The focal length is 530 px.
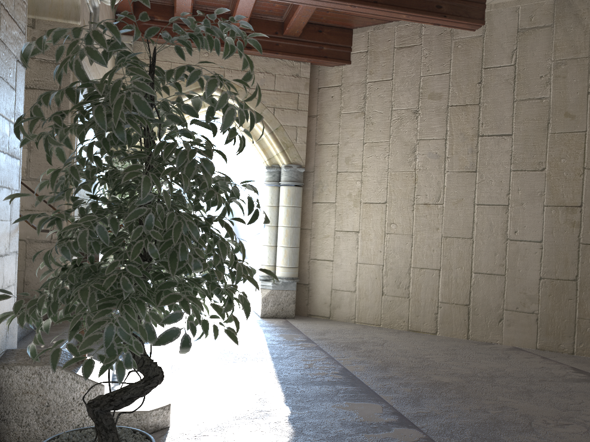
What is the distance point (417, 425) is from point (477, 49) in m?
4.02

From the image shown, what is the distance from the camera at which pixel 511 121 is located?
5175 millimetres

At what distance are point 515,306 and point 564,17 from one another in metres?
2.73

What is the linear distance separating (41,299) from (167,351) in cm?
229

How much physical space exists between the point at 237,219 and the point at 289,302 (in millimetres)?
4595

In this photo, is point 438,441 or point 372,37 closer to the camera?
point 438,441

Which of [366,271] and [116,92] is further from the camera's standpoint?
[366,271]

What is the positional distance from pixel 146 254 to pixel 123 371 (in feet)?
1.24

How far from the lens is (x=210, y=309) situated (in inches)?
251

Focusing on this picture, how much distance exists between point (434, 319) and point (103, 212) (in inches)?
180

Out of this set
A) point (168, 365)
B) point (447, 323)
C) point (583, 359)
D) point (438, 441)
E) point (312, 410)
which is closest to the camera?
point (438, 441)

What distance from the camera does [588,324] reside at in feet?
15.5

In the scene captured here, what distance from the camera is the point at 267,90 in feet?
19.8

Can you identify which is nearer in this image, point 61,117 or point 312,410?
point 61,117

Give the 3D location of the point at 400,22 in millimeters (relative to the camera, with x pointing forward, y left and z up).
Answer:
(5828, -1137, 2142)

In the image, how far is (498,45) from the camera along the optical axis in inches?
208

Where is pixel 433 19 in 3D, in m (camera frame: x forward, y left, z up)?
(4.78, -1.23, 1.78)

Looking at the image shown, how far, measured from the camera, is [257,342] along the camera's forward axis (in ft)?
15.1

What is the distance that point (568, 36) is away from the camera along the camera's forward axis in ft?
16.3

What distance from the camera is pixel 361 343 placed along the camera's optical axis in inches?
188

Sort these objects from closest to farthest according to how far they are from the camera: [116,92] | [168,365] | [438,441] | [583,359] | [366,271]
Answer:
[116,92]
[438,441]
[168,365]
[583,359]
[366,271]

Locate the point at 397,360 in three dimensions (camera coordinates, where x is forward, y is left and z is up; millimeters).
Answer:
(4190, -821, -1120)

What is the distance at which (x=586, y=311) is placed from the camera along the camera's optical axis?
4.74 m
